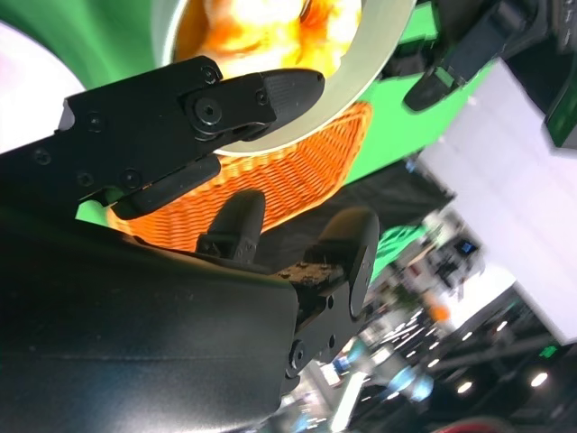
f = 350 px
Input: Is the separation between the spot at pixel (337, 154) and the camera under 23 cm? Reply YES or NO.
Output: NO
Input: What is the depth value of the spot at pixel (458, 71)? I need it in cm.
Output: 24.7 cm from the camera.
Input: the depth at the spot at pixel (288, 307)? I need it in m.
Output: Maybe 0.082 m.
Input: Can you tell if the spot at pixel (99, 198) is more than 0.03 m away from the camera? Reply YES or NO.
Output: YES
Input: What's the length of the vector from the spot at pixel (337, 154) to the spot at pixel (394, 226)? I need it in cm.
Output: I get 67.2 cm.
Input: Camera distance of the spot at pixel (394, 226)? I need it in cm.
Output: It's 107.2 cm away.
